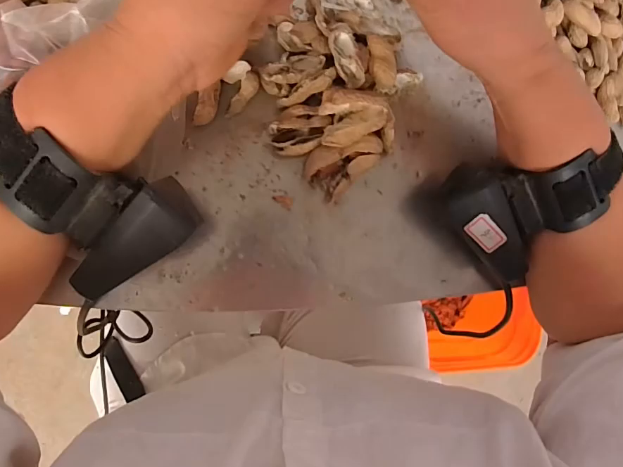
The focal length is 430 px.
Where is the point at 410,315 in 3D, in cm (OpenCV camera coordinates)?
(12.5, 10.5, 53.0)

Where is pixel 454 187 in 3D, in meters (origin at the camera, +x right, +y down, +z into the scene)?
(0.074, -0.022, 0.214)

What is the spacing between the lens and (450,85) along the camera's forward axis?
0.838ft

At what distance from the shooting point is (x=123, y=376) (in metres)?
0.448

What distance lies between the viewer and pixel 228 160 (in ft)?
0.758

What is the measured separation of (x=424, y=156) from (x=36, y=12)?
0.236 metres

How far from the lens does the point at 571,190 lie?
0.184 m

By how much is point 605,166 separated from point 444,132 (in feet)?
0.342

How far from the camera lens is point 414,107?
24.8 centimetres

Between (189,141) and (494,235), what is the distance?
174 mm

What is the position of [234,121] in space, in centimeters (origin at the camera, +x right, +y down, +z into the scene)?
(-4.3, -6.3, 23.4)

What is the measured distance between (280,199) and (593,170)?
16.7 centimetres

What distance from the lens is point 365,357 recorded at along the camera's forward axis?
0.485 metres

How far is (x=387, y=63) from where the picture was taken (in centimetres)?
22.1

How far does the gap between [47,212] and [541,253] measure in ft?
0.819

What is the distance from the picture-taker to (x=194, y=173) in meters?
0.230

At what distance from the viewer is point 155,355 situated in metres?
0.453
